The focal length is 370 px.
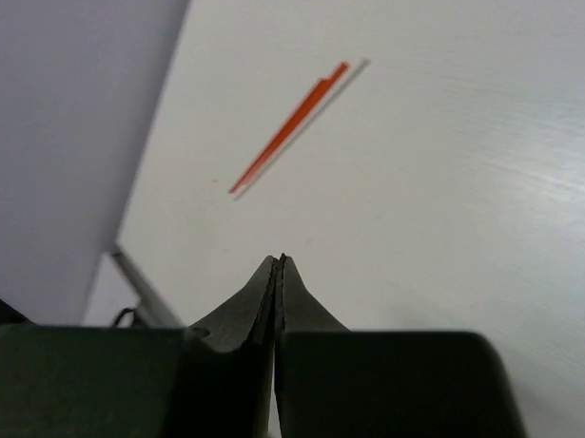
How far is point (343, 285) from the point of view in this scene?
0.354m

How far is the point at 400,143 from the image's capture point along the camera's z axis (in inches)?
13.17

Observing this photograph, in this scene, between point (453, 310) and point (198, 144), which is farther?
point (198, 144)

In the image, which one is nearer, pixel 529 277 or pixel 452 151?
pixel 529 277

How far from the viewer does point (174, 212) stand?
0.593m

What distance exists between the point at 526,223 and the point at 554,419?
12.7 cm

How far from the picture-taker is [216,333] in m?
0.075

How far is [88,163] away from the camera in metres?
0.681

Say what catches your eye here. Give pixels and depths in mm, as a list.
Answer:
- red-orange utensil [289,123]: 439 mm

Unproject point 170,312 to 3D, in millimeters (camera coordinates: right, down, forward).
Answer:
(-184, 141, 560)

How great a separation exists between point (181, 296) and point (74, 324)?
1.288ft

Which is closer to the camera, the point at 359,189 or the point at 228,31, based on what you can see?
the point at 359,189

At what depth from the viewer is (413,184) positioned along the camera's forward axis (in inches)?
12.63

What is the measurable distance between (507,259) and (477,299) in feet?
0.119

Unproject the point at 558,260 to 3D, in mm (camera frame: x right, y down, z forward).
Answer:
(176, 28, 242)

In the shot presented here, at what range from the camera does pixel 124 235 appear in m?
0.717

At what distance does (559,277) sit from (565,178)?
6.7 centimetres

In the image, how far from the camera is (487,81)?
290 mm
